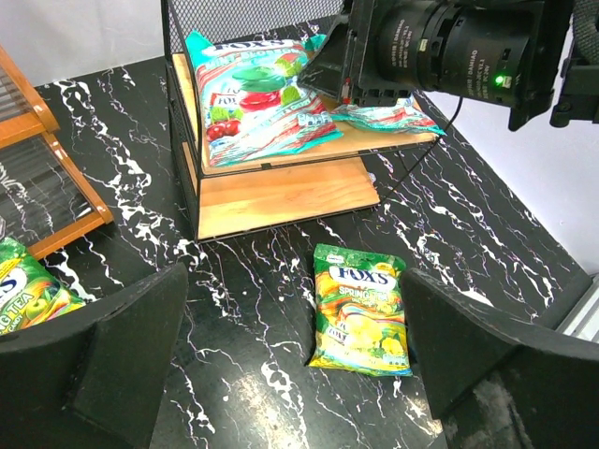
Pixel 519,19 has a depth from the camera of 0.20 meters.
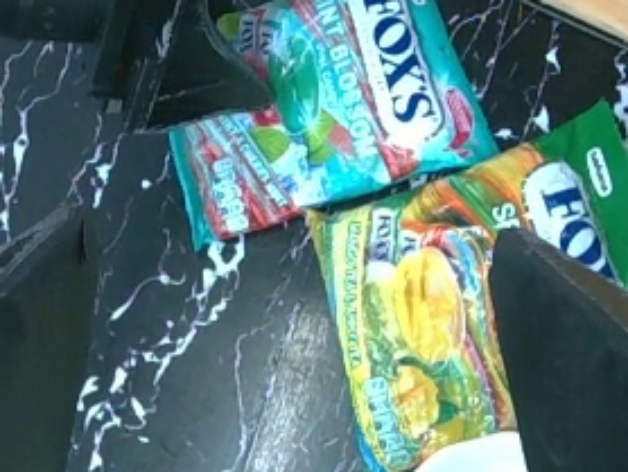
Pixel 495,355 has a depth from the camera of 0.41 meters.
